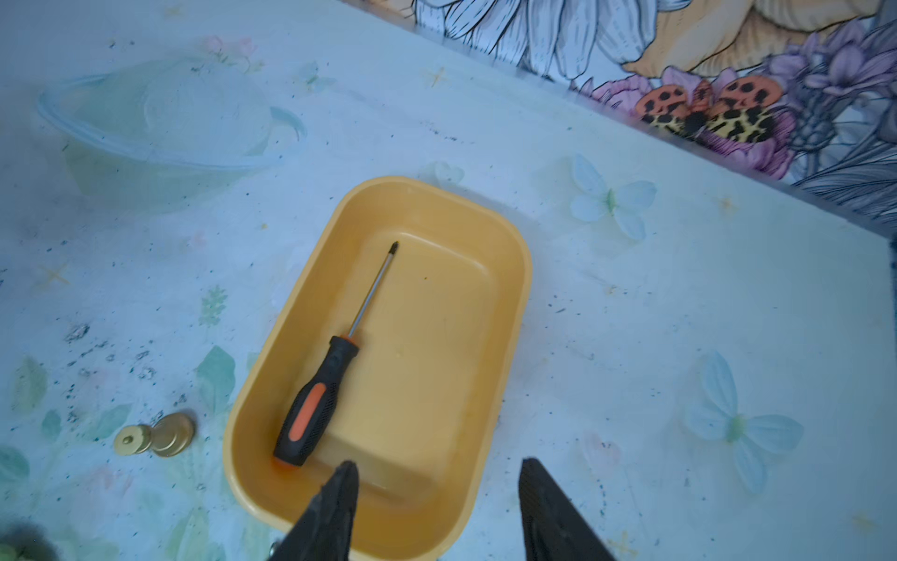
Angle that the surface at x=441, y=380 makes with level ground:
0°
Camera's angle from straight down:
22°
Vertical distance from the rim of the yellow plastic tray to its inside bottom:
0.063 metres
